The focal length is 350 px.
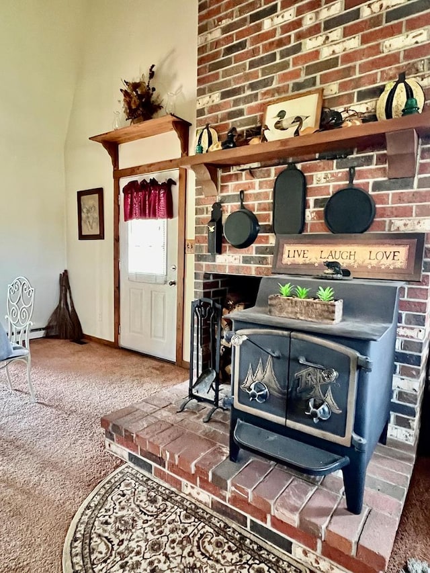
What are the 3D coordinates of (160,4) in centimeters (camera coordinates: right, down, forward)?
(-54, -276, 339)

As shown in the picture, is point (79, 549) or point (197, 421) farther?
point (197, 421)

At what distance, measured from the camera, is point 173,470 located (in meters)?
1.76

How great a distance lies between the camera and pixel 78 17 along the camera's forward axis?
3.96 metres

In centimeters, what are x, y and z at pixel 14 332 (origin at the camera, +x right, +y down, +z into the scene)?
(-173, 39, 299)

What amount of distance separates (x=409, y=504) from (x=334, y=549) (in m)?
0.63

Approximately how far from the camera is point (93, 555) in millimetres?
1384

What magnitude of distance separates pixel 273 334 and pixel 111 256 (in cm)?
313

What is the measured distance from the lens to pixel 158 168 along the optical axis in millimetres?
3561

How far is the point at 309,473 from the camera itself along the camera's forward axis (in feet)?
4.44

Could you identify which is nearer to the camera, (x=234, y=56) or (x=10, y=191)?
(x=234, y=56)

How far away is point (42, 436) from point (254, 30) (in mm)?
2971

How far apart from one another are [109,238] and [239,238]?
235 centimetres

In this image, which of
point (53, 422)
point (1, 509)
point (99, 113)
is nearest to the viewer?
point (1, 509)

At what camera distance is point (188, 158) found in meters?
2.39

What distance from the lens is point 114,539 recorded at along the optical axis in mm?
1455

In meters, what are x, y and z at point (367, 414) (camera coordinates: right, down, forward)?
(0.60, 0.50, 1.36)

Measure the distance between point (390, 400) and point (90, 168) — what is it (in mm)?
4101

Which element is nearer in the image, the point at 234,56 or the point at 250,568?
the point at 250,568

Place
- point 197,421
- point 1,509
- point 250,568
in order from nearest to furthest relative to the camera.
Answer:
point 250,568 < point 1,509 < point 197,421

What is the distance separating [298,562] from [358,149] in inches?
78.1

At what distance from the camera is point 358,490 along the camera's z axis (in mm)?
1354

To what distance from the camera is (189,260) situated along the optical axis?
345 centimetres
